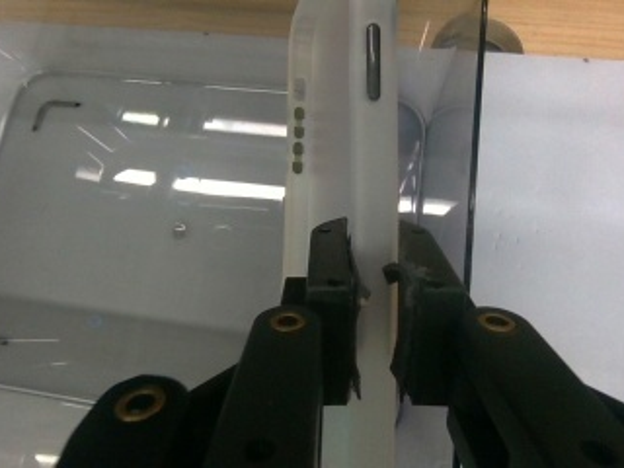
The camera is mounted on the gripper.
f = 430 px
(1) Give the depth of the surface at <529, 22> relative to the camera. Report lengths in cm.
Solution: 23.7 cm
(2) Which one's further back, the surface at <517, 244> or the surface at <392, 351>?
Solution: the surface at <517, 244>
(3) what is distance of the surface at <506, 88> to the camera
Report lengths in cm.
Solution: 20.7 cm
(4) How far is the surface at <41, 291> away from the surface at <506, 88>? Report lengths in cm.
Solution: 24.9 cm
